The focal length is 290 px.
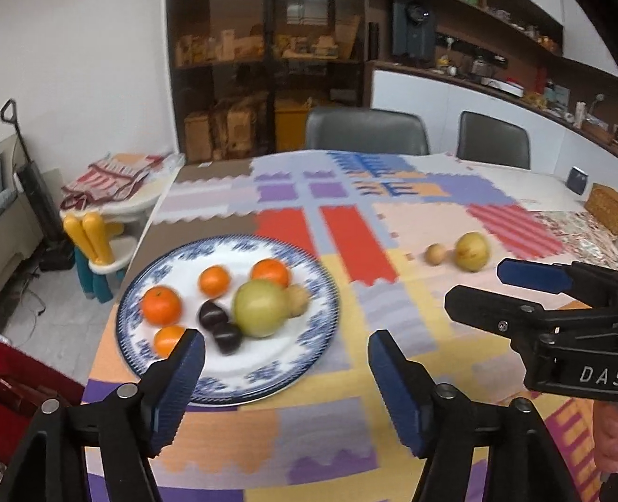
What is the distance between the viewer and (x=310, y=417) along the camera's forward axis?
190 mm

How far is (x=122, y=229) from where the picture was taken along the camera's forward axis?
44.08 inches

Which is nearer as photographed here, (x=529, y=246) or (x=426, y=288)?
(x=426, y=288)

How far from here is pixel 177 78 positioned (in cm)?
97.1

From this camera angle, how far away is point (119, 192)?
1.030m

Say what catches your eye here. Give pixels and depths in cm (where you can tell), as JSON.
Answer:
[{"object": "large green fruit", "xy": [260, 308], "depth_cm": 22.4}, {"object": "blue-and-white plate", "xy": [313, 340], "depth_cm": 23.5}, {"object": "small tan fruit", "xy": [435, 254], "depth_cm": 33.0}, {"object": "yellow-green fruit", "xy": [472, 250], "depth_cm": 31.2}, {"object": "wicker basket", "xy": [610, 208]}]

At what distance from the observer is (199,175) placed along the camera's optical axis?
1.817 ft

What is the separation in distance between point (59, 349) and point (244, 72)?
5.056 feet

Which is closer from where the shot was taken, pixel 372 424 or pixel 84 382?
pixel 372 424

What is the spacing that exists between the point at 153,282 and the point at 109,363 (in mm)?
106

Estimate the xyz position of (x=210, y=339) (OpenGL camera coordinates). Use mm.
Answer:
(-87, -78, -238)

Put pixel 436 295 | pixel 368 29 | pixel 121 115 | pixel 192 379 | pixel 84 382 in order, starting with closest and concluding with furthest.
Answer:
pixel 192 379 → pixel 436 295 → pixel 84 382 → pixel 368 29 → pixel 121 115

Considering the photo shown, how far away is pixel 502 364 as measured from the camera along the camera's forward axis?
223mm

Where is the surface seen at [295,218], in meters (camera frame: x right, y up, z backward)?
(-0.019, 0.047, -0.418)

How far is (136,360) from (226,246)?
177mm

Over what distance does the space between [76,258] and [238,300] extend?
52.74 inches

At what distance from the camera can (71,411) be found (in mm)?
55

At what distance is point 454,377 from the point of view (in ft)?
0.710
